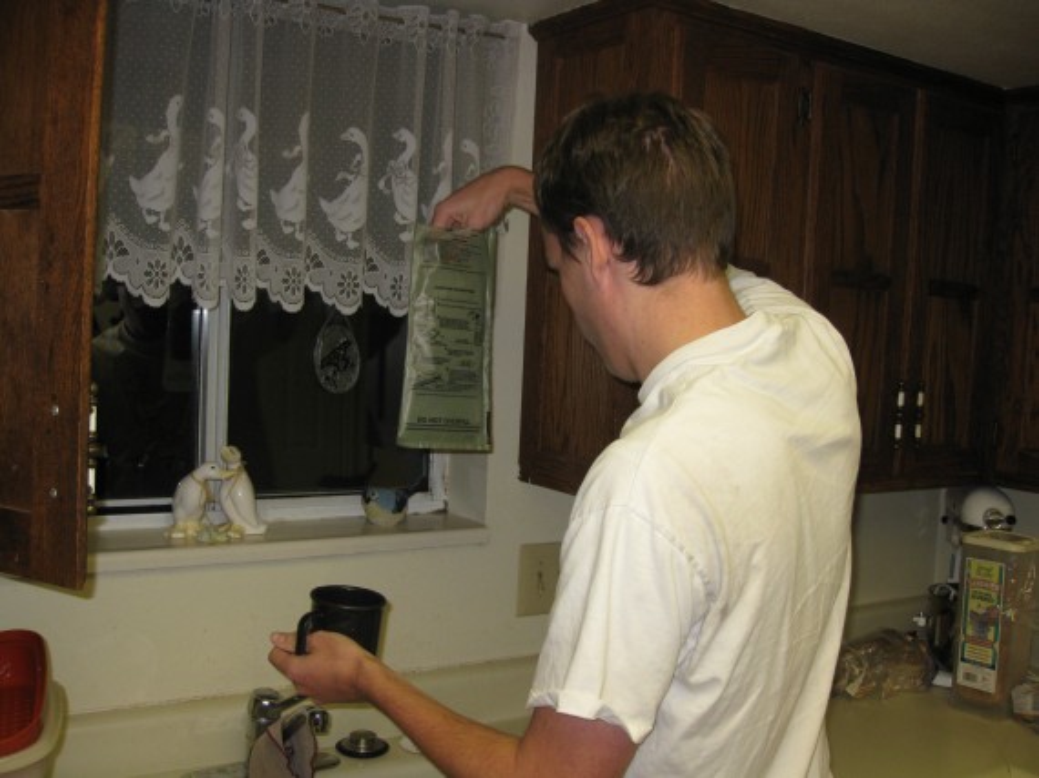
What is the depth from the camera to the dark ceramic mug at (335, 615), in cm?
120.1
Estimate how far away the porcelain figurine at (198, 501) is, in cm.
173.1
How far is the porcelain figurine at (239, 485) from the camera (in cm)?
177.9
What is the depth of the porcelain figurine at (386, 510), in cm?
192.8
